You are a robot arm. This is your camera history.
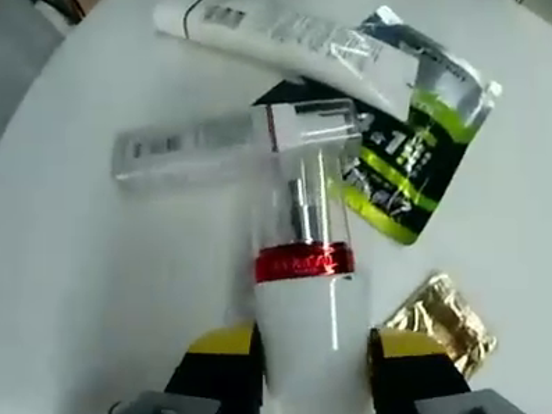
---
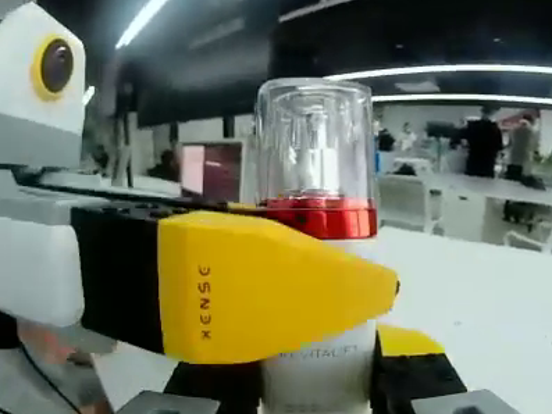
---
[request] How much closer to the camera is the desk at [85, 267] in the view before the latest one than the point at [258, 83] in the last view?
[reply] 35.8 centimetres.
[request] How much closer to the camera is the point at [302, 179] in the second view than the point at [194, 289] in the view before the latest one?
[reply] 5.5 centimetres.
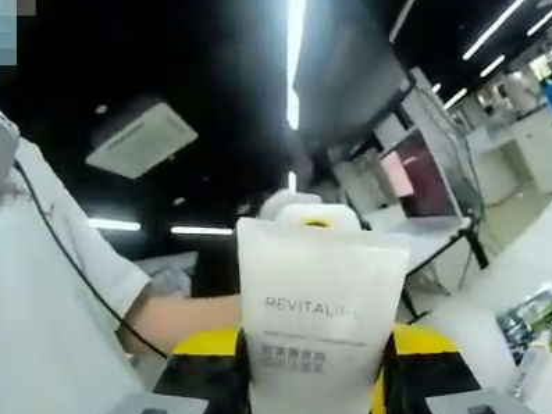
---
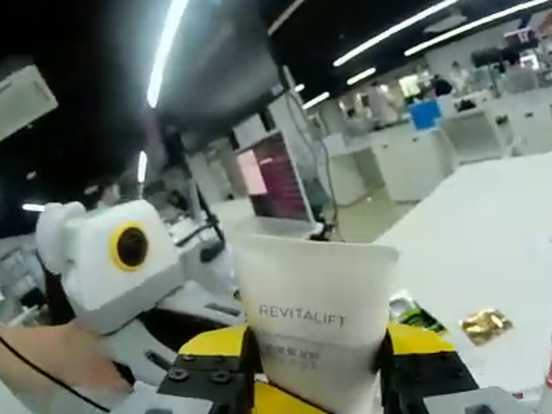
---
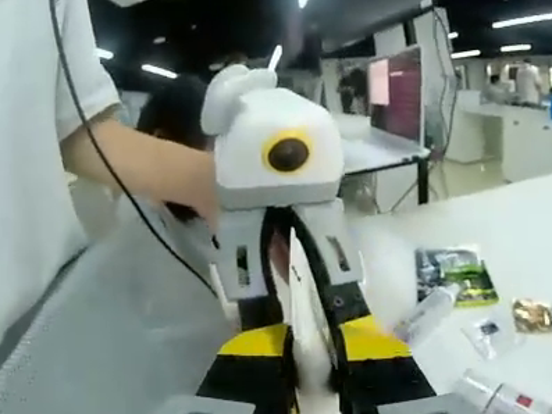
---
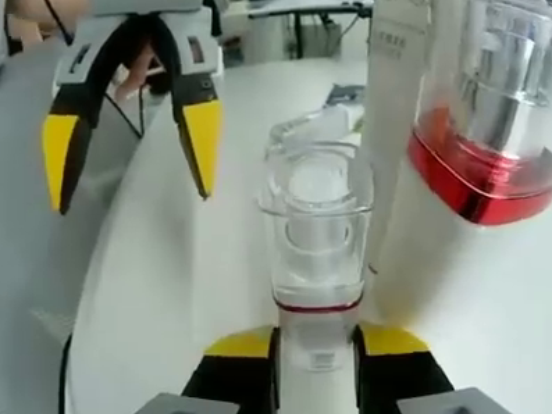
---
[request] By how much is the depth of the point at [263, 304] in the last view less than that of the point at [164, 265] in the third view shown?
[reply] 485.2 centimetres.
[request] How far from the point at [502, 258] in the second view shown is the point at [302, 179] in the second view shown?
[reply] 102.1 centimetres.
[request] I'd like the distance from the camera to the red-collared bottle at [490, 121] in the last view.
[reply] 4.9 centimetres.
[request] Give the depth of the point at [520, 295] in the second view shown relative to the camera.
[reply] 53.6 centimetres.
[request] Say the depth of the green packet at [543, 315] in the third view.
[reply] 27.5 centimetres.
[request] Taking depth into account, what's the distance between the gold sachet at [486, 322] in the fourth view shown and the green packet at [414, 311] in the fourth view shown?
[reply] 13.1 centimetres.
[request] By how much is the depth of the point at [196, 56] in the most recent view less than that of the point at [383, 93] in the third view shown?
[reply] 38.6 centimetres.
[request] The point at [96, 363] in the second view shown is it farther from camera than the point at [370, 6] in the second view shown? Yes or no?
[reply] No.
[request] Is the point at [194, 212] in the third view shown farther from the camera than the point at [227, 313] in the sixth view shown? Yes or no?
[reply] Yes.
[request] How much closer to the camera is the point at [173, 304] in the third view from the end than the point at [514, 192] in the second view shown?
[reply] 174.5 centimetres.
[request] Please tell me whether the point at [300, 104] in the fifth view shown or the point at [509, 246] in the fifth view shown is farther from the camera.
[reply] The point at [509, 246] in the fifth view shown.
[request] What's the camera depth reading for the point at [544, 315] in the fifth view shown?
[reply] 23.6 centimetres.
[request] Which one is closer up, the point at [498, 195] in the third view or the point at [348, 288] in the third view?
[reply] The point at [348, 288] in the third view.
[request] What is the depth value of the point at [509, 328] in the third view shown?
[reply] 31.8 centimetres.
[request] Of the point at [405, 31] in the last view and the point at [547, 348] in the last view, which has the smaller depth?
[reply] The point at [405, 31] in the last view.
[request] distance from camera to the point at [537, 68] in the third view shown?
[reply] 290.5 centimetres.
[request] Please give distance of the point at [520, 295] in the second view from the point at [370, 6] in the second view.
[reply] 329.3 centimetres.
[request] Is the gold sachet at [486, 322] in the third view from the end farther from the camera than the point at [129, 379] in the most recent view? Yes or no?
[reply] Yes.
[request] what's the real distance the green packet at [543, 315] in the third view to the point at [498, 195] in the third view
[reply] 332.3 centimetres.
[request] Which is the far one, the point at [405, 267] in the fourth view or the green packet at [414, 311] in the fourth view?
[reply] The point at [405, 267] in the fourth view.
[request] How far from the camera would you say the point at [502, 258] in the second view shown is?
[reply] 75.9 centimetres.
